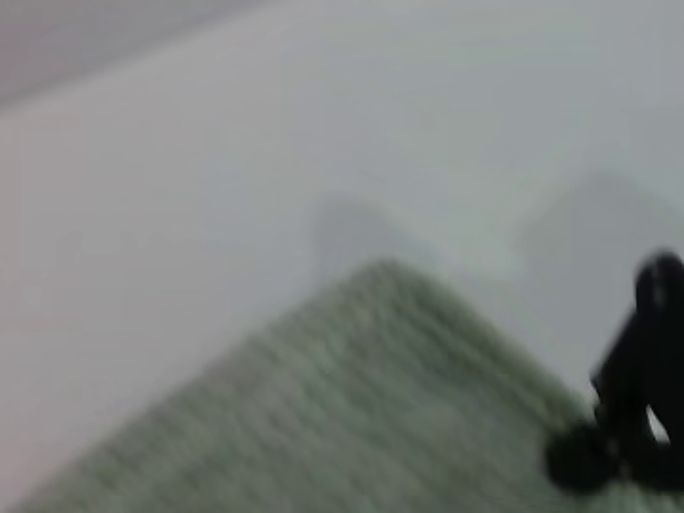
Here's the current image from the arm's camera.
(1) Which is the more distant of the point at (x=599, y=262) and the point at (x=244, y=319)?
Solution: The point at (x=599, y=262) sits farther back.
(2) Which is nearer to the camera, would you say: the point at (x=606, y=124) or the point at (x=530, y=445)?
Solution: The nearer one is the point at (x=530, y=445).
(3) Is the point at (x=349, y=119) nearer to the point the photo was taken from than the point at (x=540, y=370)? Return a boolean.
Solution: False
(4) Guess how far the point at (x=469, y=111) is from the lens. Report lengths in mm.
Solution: I'd say 516 mm.
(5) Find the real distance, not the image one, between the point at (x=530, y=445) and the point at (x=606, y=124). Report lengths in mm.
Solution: Close to 212 mm.
